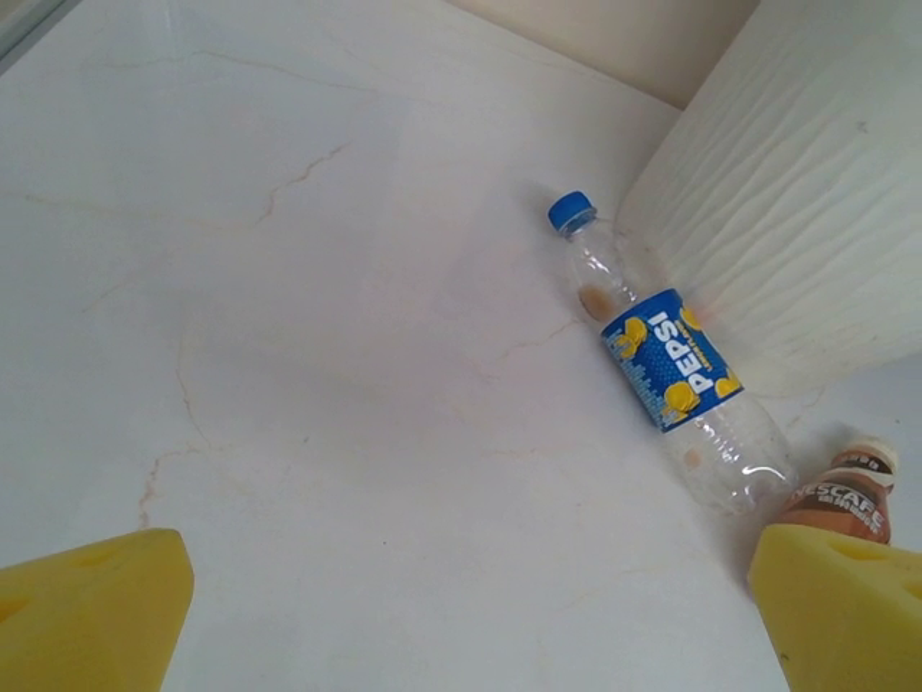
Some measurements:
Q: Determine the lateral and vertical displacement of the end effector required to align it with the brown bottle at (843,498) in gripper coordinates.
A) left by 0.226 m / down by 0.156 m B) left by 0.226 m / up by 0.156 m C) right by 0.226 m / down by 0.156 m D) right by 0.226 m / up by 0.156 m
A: C
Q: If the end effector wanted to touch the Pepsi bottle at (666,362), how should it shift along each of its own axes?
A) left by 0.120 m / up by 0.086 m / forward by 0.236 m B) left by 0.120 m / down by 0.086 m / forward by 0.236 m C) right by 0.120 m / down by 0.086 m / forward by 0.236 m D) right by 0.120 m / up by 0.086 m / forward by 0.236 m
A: C
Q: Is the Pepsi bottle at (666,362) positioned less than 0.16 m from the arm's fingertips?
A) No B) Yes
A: A
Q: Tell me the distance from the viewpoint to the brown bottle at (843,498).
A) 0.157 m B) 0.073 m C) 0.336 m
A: C
